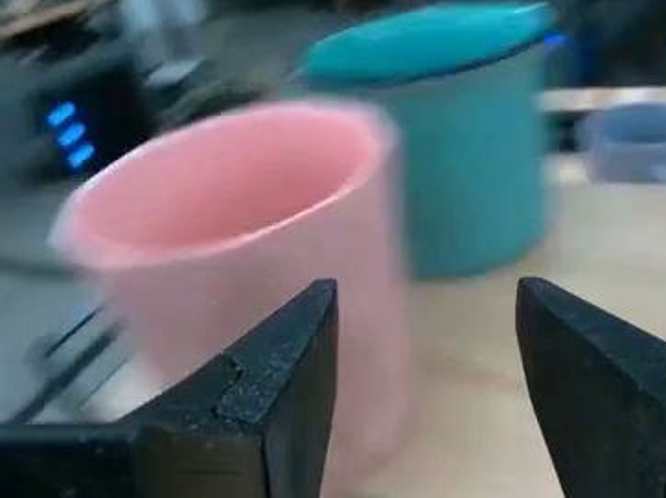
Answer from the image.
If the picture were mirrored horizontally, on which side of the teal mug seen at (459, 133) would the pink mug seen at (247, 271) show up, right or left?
right

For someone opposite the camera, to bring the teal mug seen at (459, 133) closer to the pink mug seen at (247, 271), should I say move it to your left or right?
right

